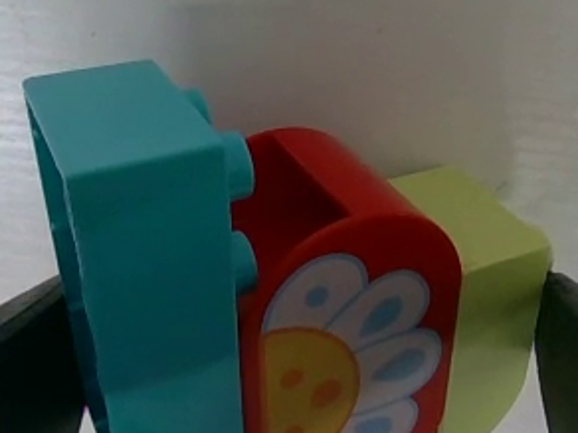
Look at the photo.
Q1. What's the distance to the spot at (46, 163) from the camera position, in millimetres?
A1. 109

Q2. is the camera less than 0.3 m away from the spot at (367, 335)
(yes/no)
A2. yes

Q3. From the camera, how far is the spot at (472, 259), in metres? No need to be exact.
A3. 0.13

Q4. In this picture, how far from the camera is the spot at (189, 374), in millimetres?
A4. 110

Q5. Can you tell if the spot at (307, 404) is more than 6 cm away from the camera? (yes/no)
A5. yes

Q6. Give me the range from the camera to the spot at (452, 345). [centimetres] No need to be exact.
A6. 13

